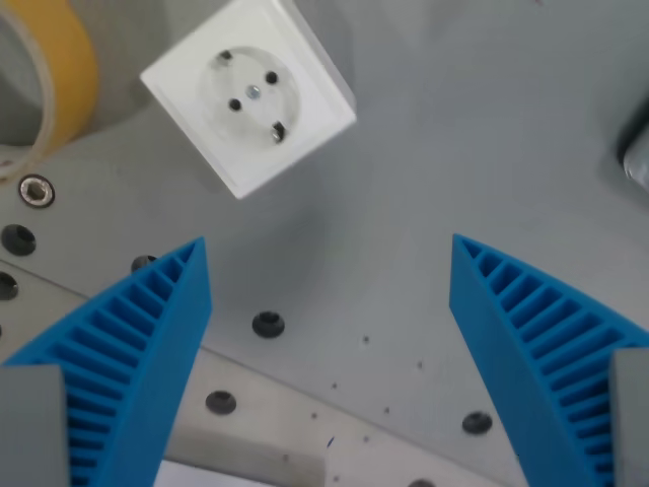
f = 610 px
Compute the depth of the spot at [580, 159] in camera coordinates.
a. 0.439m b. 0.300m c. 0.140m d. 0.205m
b.
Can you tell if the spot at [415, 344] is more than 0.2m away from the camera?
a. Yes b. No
a.
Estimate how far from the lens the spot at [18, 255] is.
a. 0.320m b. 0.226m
a.
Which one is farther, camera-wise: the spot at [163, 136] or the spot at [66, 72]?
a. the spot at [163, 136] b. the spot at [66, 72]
a.
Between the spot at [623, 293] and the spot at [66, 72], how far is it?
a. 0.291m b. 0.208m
a.
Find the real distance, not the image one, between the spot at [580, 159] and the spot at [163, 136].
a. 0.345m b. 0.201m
b.
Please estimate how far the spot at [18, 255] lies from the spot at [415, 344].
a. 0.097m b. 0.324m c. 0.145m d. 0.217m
d.
